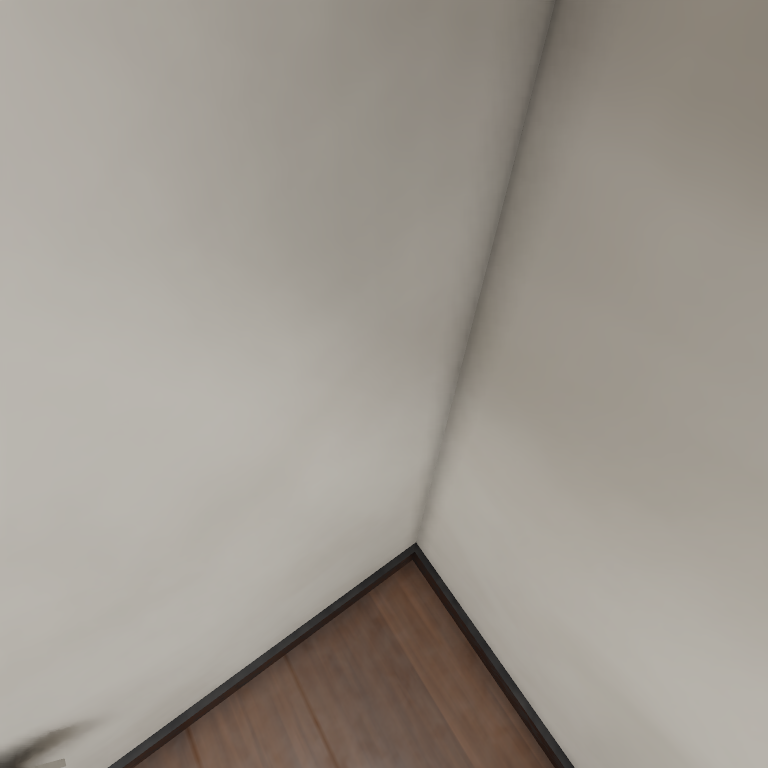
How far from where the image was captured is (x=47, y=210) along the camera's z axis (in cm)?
16.5

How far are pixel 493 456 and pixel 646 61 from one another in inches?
16.44

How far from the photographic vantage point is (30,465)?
0.244 metres

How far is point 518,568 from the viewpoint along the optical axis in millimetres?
650

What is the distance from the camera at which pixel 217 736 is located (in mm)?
1014

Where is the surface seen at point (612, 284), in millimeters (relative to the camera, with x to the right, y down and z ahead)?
(151, -66, 283)

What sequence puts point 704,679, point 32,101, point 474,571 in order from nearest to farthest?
point 32,101 → point 704,679 → point 474,571

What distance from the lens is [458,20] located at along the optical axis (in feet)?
0.678

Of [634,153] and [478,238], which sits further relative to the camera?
[478,238]

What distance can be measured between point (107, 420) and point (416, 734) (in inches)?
44.94

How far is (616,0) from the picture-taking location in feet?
0.681

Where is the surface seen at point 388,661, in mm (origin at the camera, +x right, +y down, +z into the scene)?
(12, 714, 1100)

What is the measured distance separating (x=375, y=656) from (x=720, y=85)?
4.109ft

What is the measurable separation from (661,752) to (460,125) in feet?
2.461

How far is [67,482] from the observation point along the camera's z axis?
270 mm

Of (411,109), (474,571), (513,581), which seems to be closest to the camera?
(411,109)

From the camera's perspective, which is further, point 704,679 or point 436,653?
point 436,653

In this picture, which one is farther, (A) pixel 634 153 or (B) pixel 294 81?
(A) pixel 634 153

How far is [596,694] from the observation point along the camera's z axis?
2.061 feet

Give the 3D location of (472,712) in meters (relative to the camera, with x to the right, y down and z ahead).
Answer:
(0.216, 0.800, 1.042)

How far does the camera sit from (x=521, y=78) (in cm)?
25.4

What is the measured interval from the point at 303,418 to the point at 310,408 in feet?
0.041

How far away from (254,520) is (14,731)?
37.9 cm
